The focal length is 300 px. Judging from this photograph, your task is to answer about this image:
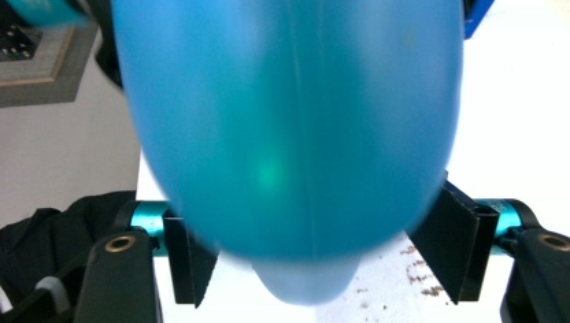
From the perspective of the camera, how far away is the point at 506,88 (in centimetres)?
32.0

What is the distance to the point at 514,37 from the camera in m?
0.356

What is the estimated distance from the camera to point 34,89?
1.284 meters

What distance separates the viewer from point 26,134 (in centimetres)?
117.1

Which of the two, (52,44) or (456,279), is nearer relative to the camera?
(456,279)

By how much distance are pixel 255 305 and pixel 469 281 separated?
189mm

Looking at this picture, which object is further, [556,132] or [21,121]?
[21,121]

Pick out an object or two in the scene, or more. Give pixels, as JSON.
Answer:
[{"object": "blue wall", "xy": [288, 122]}]

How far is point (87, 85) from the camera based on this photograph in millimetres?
1286

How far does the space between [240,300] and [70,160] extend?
117.3 cm

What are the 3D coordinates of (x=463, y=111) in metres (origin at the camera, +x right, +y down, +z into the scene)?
(0.184, -0.052, 0.306)

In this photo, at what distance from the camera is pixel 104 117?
120.0 centimetres

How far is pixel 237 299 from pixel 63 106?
4.551 ft

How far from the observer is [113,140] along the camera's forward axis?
114.1cm

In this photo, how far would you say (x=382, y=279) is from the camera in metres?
0.232

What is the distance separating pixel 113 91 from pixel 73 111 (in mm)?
175

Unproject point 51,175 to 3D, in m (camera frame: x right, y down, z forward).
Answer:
(-0.857, 0.053, 1.079)

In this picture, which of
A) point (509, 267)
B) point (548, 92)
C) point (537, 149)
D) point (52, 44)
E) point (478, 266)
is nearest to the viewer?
point (478, 266)
